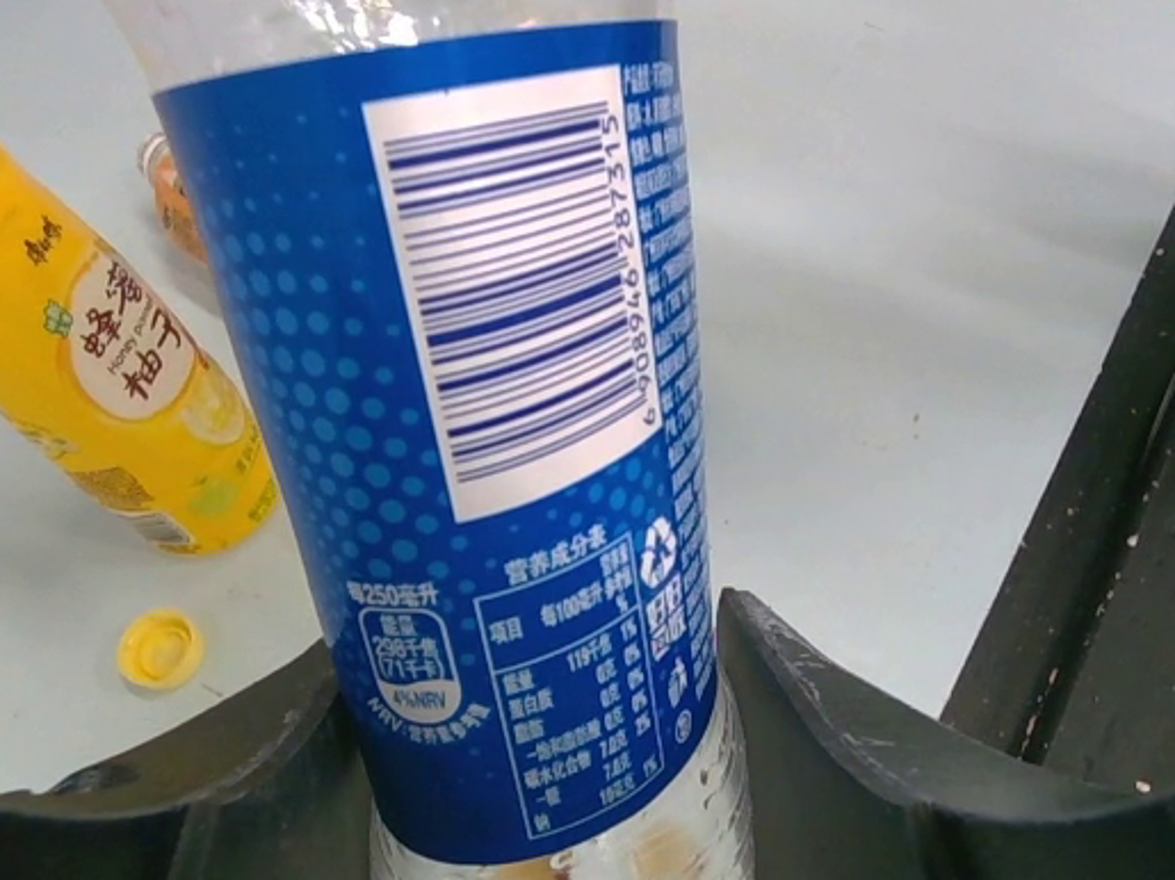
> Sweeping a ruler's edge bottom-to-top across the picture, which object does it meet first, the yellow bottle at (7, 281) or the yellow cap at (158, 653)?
the yellow cap
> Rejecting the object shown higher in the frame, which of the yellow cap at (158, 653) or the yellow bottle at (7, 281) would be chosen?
the yellow cap
